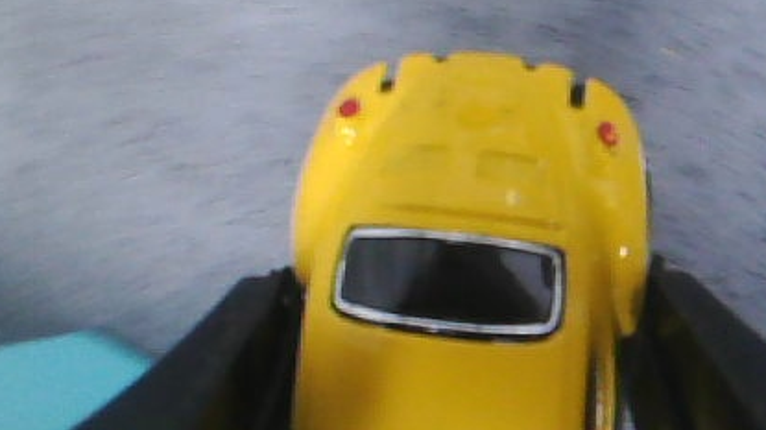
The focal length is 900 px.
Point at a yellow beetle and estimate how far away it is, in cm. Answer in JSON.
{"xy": [471, 244], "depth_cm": 10.5}
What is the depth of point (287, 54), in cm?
28.5
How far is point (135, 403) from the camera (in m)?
0.086
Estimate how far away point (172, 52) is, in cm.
30.0
